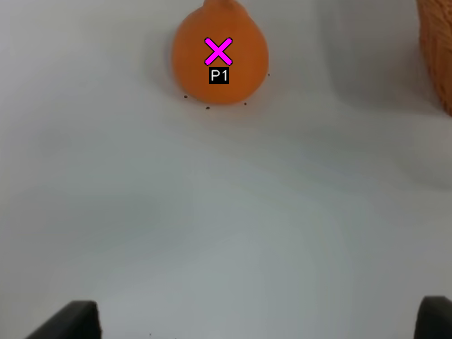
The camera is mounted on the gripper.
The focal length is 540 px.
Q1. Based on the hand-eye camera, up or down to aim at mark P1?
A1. up

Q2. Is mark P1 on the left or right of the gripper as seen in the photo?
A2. left

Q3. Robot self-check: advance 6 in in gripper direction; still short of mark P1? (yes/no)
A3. yes

